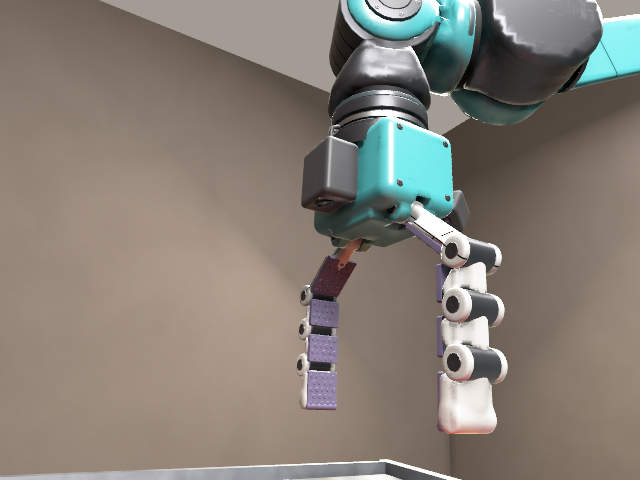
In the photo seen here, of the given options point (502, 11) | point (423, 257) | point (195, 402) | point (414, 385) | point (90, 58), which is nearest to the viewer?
point (502, 11)

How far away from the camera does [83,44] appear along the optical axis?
1855mm

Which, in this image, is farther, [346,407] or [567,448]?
[346,407]

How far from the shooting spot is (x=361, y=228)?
0.863 ft

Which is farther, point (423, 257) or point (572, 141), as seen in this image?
point (423, 257)

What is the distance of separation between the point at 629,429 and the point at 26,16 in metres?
2.77

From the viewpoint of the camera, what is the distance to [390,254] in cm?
239.8

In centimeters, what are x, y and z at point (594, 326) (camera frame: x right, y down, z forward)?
(109.4, 34.5, 176.9)

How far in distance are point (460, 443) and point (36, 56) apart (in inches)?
101.06

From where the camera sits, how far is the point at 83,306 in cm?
162.1

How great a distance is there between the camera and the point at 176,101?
200.0 cm

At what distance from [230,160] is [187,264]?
21.07 inches

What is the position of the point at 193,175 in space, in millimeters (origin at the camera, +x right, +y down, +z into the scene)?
(-557, -284, 1954)

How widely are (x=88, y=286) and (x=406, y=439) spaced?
159.5cm

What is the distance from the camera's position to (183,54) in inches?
81.68

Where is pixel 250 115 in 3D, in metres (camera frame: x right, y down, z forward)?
(-0.340, -0.610, 2.175)

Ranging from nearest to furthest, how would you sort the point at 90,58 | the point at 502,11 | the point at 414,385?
the point at 502,11
the point at 90,58
the point at 414,385

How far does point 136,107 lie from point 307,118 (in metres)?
0.85

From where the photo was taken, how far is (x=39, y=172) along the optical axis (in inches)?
65.24

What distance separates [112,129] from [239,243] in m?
0.70

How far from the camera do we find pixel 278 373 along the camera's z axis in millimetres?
1925

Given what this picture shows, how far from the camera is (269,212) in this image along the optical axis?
2.10 metres

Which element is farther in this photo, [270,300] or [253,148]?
[253,148]
